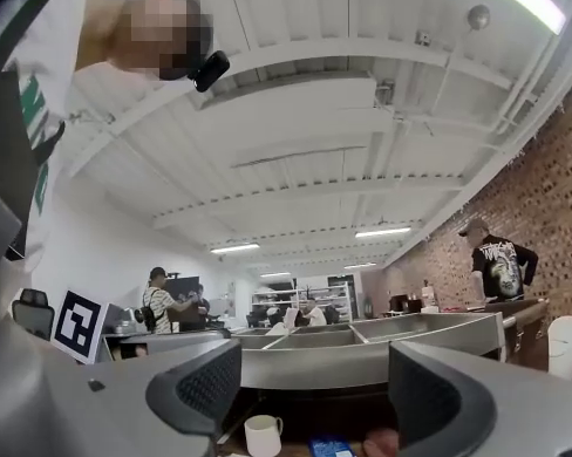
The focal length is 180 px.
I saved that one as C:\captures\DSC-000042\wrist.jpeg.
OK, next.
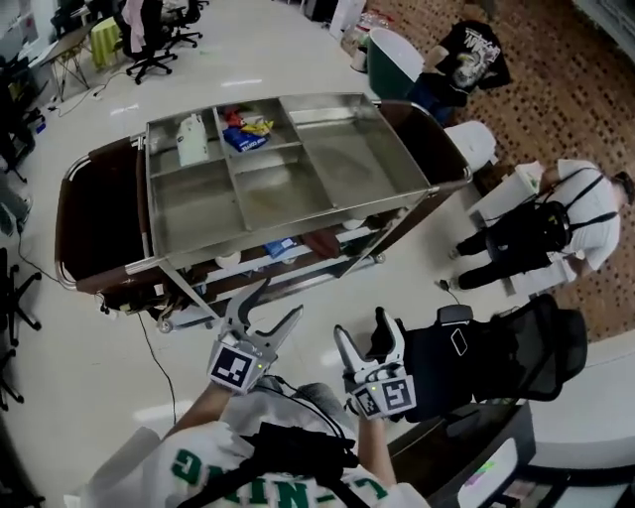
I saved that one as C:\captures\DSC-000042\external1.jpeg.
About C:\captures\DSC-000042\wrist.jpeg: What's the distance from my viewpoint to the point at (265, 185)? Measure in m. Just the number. 2.75
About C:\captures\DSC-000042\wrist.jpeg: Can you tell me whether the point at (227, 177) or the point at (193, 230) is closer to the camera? point at (227, 177)
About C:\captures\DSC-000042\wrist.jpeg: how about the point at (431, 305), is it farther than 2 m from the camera yes
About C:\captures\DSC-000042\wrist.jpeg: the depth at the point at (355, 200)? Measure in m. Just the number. 3.08
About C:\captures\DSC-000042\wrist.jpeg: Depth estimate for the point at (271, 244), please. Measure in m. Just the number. 4.53
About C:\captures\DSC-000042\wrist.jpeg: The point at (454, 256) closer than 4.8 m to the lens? yes
